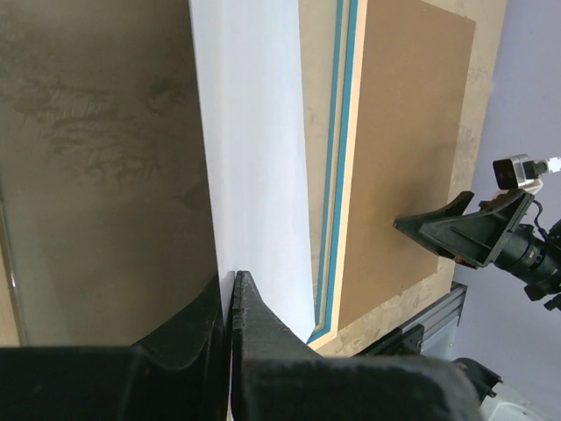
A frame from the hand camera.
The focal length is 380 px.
The depth of pixel 109,271 exceeds that of pixel 27,38 by 62 millimetres.
From the viewpoint of this photo, pixel 86,126 is 228 millimetres away.
The range from the camera to pixel 503,302 is 795 millimetres.
The camera sees pixel 78,120 at a depth of 225 millimetres.
From the viewpoint of this photo, pixel 178,289 is 306 millimetres away.
